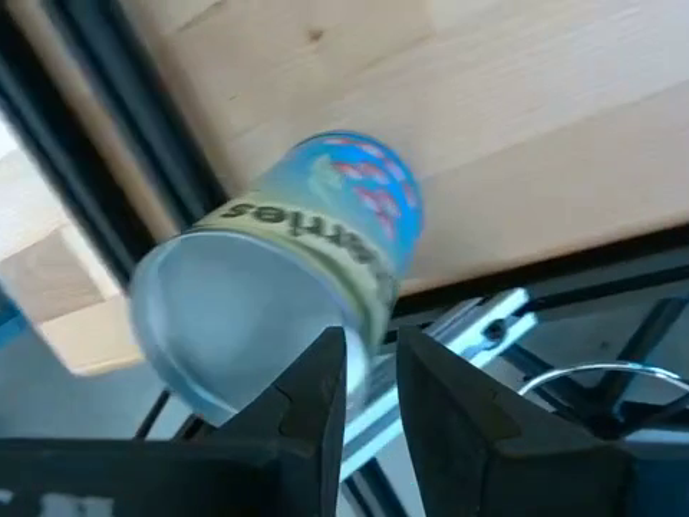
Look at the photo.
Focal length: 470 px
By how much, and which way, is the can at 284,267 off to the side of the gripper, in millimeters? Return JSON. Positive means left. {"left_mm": 20}
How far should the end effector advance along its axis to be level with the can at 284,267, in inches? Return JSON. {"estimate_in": 0.8}
